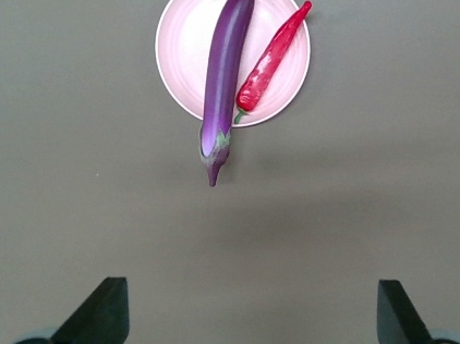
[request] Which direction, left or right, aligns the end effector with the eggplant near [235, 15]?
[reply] left
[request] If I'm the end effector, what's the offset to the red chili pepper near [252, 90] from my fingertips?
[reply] left by 2.8 cm, up by 7.7 cm and forward by 38.5 cm
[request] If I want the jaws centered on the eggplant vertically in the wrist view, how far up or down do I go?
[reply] up by 17.0 cm
